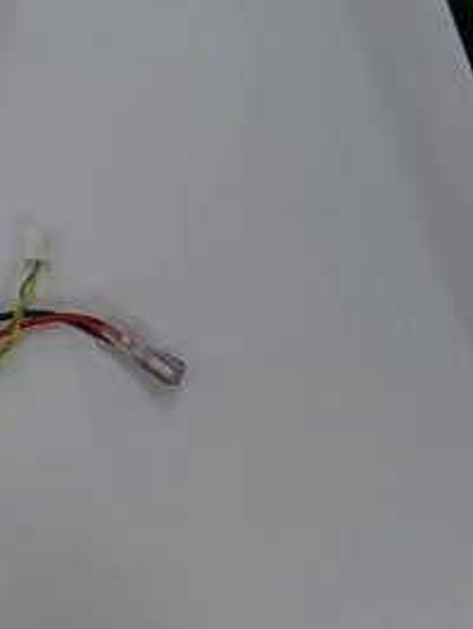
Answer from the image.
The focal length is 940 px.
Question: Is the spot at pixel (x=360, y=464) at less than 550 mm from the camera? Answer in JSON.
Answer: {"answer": true}

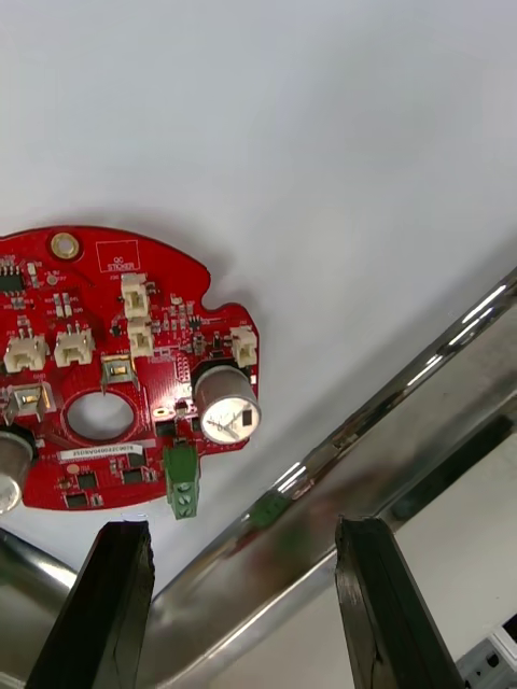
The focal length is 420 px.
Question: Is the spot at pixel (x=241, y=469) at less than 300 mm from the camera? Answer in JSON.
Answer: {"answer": true}

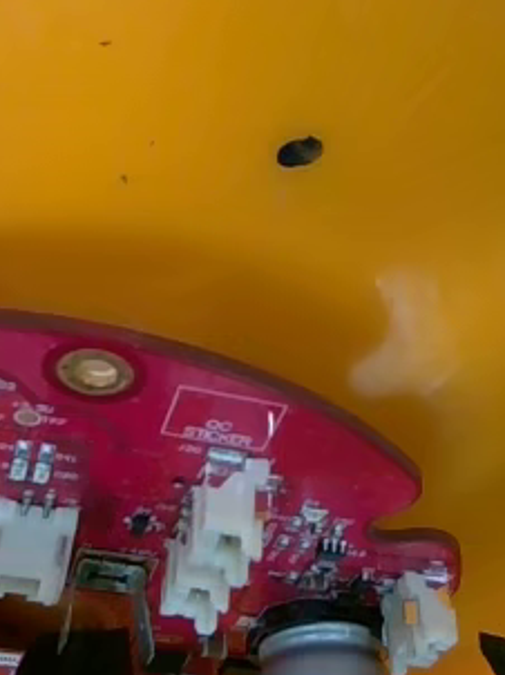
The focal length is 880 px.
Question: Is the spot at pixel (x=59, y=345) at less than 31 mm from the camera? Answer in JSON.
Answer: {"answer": false}

